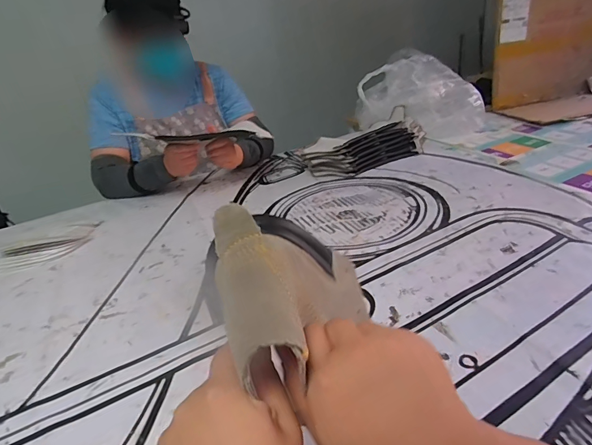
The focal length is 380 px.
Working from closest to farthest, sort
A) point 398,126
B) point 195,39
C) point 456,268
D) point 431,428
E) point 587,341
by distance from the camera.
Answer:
point 431,428 → point 587,341 → point 456,268 → point 398,126 → point 195,39

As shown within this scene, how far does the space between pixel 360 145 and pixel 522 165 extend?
0.39m

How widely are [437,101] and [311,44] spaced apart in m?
1.27

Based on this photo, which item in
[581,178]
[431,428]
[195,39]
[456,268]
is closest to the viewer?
[431,428]

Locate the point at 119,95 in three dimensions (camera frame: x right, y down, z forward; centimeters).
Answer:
(-47.6, -34.8, 108.5)

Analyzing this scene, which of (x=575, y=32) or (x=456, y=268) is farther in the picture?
(x=575, y=32)

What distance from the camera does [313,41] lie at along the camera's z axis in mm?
2094

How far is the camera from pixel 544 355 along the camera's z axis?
42.2 centimetres

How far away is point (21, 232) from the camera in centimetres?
96.1

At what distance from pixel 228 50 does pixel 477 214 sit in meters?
1.94

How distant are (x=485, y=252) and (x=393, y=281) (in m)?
0.17

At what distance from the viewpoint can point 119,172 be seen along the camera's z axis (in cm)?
106.3

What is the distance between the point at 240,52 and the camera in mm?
2223

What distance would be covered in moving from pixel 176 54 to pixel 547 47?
1104 millimetres

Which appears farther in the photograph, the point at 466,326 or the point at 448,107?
the point at 448,107

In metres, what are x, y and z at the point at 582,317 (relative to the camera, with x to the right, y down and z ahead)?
(0.362, 0.119, 0.456)

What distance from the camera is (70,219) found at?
3.273 feet

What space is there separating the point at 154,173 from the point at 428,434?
0.95m

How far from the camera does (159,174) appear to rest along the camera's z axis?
3.292ft

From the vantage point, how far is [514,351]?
434 mm

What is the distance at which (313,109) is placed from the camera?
2357 millimetres

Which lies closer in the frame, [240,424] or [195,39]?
[240,424]

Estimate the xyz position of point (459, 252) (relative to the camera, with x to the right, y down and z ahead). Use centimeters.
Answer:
(27.8, 5.0, 62.4)
